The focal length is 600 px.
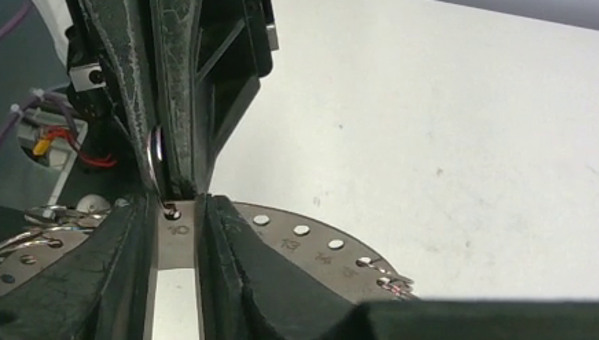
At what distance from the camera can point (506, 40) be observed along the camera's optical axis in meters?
0.68

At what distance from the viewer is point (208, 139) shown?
0.559ft

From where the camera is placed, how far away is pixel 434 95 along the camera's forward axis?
62.7 cm

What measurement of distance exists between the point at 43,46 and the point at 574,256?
534mm

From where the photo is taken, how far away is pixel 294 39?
64.1 centimetres

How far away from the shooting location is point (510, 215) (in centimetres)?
56.9

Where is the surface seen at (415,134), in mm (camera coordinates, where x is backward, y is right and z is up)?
(-599, 107, 35)

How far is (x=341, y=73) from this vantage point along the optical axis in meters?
0.62

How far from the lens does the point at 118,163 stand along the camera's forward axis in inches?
20.47

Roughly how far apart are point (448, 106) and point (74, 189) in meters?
0.37

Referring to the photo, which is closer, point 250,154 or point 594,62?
point 250,154

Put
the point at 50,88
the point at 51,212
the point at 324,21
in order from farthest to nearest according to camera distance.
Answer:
1. the point at 324,21
2. the point at 50,88
3. the point at 51,212

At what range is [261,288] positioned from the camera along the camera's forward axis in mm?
89

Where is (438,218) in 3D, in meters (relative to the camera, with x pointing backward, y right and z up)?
(-0.555, 0.118, -0.041)

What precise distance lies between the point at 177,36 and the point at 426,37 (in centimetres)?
54.8

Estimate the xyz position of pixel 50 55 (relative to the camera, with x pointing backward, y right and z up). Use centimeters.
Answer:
(-57.9, -25.7, 11.8)

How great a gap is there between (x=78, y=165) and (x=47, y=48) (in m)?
0.15

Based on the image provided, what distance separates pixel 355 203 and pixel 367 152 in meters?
0.06

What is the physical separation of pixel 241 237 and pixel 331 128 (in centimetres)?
48.0

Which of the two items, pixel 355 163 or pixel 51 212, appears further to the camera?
pixel 355 163

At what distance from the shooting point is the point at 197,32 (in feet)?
0.52

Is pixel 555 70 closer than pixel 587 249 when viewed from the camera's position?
No

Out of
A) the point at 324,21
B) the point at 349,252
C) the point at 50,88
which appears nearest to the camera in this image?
the point at 349,252
